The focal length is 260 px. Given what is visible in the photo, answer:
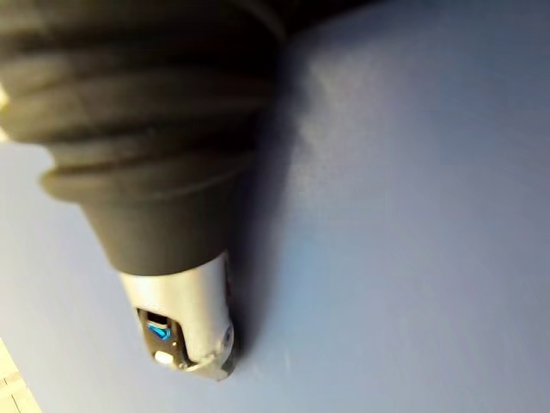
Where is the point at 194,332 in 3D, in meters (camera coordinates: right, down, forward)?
(-0.031, 0.050, 0.111)

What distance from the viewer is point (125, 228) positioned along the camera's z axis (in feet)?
0.260

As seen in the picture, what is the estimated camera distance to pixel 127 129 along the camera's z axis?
0.062 m

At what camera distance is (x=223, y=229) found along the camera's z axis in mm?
96

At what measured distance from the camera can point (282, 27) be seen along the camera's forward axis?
0.065m

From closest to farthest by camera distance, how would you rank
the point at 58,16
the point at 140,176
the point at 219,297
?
the point at 58,16 < the point at 140,176 < the point at 219,297

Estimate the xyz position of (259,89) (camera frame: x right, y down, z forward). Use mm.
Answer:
(-2, -36, 75)

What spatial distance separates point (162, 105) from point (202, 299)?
0.073 m

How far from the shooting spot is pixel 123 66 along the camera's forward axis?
5.8cm

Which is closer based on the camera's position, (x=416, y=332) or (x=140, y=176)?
(x=140, y=176)

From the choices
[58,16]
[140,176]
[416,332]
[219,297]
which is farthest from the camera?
[416,332]

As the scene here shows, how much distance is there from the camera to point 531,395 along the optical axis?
12.2 cm

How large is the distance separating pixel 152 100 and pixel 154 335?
98mm

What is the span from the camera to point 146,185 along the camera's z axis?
0.231 feet

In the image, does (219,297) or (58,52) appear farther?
(219,297)

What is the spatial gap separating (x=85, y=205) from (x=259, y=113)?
2.54 inches

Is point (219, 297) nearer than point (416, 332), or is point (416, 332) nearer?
point (219, 297)

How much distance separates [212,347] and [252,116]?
3.95 inches

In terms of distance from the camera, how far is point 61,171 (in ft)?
0.254

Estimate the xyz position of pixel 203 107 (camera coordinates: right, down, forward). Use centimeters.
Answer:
(-1.6, -2.8, 6.6)

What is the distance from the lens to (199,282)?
99mm

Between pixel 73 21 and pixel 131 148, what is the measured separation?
27mm
